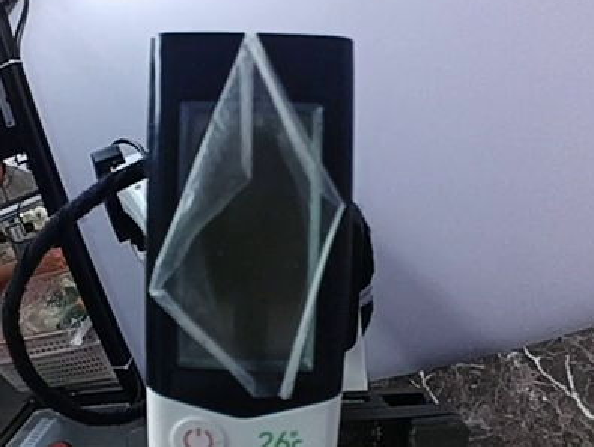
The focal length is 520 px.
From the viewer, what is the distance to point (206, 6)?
0.654 meters

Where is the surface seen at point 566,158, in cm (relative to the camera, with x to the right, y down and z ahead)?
(39.4, -9.2, 68.0)

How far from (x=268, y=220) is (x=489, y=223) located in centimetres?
70.9

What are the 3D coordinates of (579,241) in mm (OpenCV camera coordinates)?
(435, 28, 714)

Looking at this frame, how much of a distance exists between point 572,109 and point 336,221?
2.386 ft

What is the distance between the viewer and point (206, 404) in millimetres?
70

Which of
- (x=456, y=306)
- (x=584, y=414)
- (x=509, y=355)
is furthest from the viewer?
(x=456, y=306)

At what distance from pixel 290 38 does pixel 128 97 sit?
0.692m

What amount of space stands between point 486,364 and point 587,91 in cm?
41.7

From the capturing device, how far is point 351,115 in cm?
7.0

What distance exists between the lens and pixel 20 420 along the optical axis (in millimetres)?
851

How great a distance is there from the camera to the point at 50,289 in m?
0.935

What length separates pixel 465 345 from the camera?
2.539 ft

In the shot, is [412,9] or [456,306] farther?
[456,306]

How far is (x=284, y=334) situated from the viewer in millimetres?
70

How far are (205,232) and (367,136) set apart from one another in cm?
64.7

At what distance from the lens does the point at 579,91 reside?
0.651 m

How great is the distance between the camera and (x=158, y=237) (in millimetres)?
70

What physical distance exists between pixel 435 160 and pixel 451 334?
27.3cm

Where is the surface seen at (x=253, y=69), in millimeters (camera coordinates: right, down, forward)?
(-6, -21, 67)

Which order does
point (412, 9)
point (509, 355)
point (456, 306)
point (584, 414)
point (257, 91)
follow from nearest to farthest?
point (257, 91) → point (584, 414) → point (412, 9) → point (509, 355) → point (456, 306)

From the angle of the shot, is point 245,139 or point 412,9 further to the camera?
point 412,9

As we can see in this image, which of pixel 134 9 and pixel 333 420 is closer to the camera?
pixel 333 420
